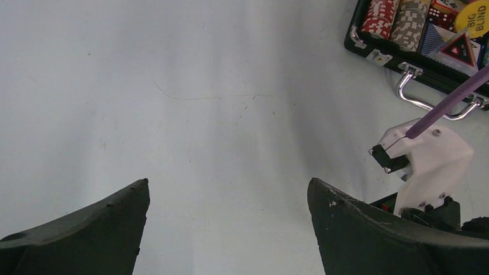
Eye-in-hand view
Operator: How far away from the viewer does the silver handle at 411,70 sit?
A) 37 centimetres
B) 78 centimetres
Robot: A)
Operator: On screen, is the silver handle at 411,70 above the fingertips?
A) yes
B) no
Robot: A)
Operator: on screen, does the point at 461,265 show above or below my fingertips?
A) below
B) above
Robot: A)
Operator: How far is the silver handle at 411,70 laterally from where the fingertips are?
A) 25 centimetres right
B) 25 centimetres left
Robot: A)
